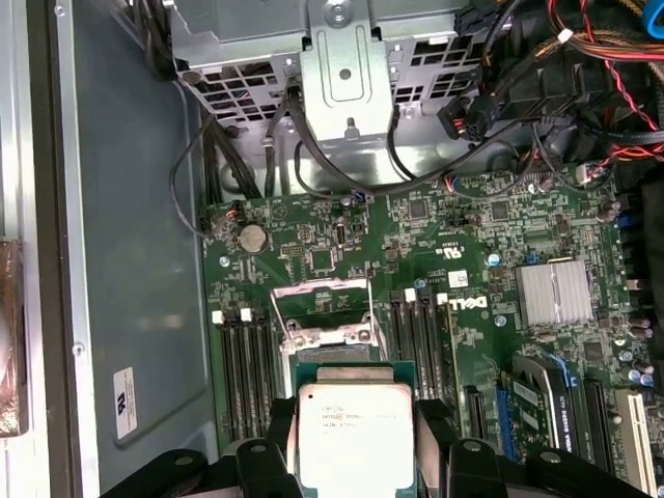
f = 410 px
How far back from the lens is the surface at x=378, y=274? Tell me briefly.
30.0 centimeters.
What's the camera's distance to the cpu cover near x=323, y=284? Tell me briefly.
It's 30.1 centimeters away.
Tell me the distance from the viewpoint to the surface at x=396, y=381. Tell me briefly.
That's 15.1 centimeters.
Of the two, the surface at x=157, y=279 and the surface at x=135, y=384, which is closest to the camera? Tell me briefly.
Closer: the surface at x=135, y=384
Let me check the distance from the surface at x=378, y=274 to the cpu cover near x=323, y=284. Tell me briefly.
~4.1 centimeters
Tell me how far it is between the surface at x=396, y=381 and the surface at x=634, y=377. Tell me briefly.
About 22.8 centimeters, straight-line.
